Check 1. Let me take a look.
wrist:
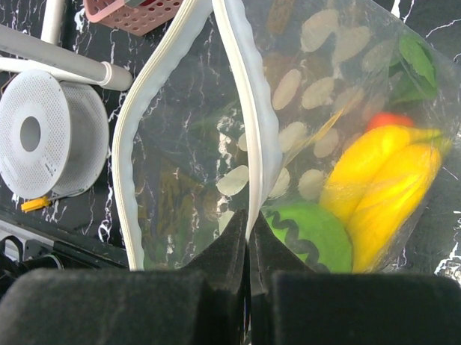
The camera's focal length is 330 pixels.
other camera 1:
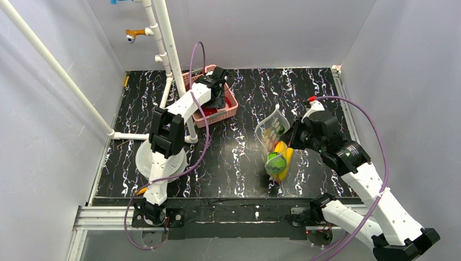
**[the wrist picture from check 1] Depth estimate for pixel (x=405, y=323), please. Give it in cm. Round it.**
Approximately 3 centimeters

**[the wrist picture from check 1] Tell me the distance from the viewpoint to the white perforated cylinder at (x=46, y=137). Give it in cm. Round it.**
Approximately 49 centimeters

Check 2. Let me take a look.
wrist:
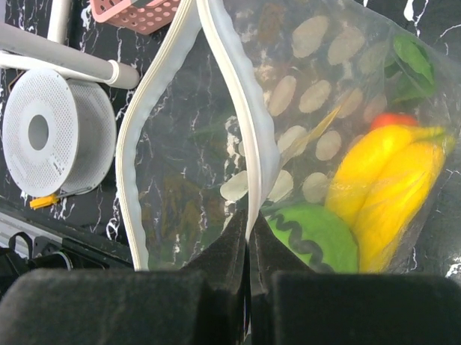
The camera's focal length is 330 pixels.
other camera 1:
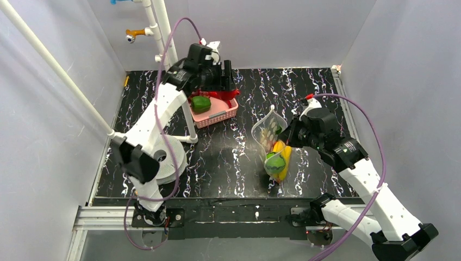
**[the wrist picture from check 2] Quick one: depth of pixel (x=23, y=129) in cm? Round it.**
Approximately 53 centimeters

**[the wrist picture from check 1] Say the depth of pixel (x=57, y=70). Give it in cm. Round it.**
Approximately 53 centimeters

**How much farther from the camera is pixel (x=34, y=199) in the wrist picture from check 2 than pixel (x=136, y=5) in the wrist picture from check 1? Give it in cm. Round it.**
22 centimeters

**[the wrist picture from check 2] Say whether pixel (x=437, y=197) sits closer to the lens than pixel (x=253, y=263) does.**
Nope

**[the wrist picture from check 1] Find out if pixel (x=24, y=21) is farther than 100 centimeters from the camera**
Nope

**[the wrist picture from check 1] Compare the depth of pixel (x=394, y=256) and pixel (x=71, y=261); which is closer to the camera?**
Pixel (x=394, y=256)

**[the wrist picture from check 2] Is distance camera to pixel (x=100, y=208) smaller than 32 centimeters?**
Nope

